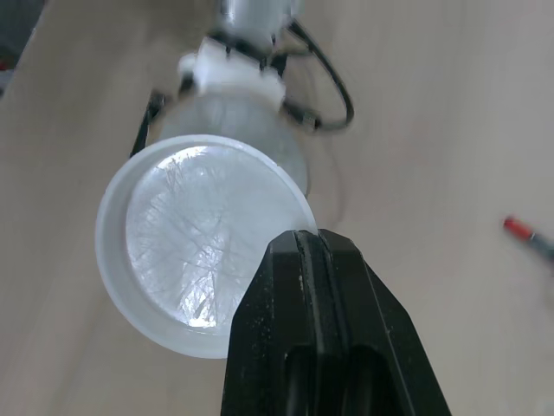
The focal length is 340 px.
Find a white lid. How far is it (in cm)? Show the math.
Position in the image: (191, 214)
Edge pixels: (130, 321), (254, 150)
Size in pixels = sqrt((254 - 130)^2 + (321 - 150)^2) = 211 px
Actual size: about 6.8 cm
Depth = focal length * actual size / size in pixels = 340 * 6.8 / 211 = 11.0 cm
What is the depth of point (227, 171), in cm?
11.0
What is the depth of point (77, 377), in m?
0.22
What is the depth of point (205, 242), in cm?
11.5
